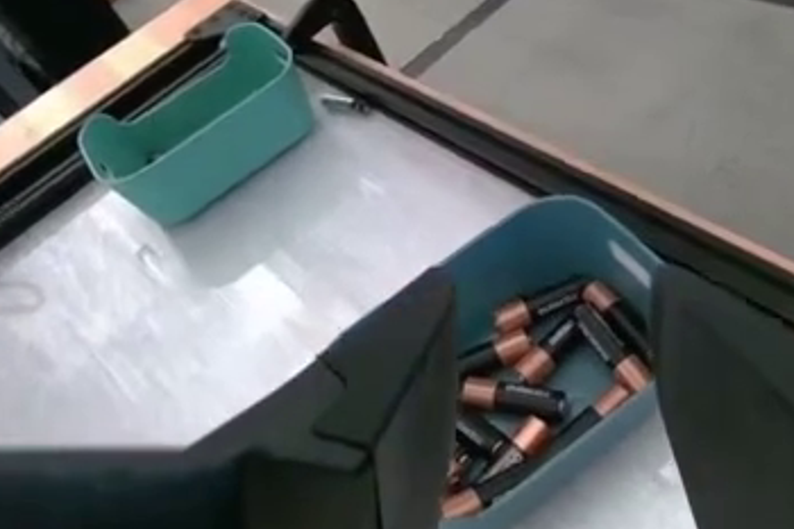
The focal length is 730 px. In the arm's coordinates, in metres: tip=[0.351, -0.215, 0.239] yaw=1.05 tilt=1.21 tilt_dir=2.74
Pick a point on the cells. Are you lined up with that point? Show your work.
Cells: at (527, 375)
Spot straight below the gripper: below the image
Gap right in the image: about -0.057 m
Gap up in the image: about 0.124 m
Image right, in the arm's axes = (cos(yaw), sin(yaw)) = (cos(1.05), sin(1.05)) = (0.498, 0.867)
Image up, in the arm's axes = (-sin(yaw), cos(yaw)) = (-0.867, 0.498)
Move = gap right * image right + gap up * image up = -0.057 * (0.498, 0.867) + 0.124 * (-0.867, 0.498) = (-0.136, 0.012) m
New position = tip + move = (0.351, -0.215) + (-0.136, 0.012) = (0.215, -0.203) m
Distance to move = sqrt((-0.136)^2 + 0.012^2) = 0.137 m
Lined up (within 0.02 m)? 0.137 >= 0.02, so no
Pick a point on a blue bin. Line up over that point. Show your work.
Blue bin: at (611, 264)
Spot straight below the gripper: below the image
Gap right in the image: about -0.009 m
Gap up in the image: about 0.168 m
Image right, in the arm's axes = (cos(yaw), sin(yaw)) = (cos(1.05), sin(1.05)) = (0.498, 0.867)
Image up, in the arm's axes = (-sin(yaw), cos(yaw)) = (-0.867, 0.498)
Move = gap right * image right + gap up * image up = -0.009 * (0.498, 0.867) + 0.168 * (-0.867, 0.498) = (-0.150, 0.076) m
New position = tip + move = (0.351, -0.215) + (-0.150, 0.076) = (0.201, -0.139) m
Distance to move = sqrt((-0.150)^2 + 0.076^2) = 0.168 m
Lined up already (within 0.02 m)? 0.168 >= 0.02, so no
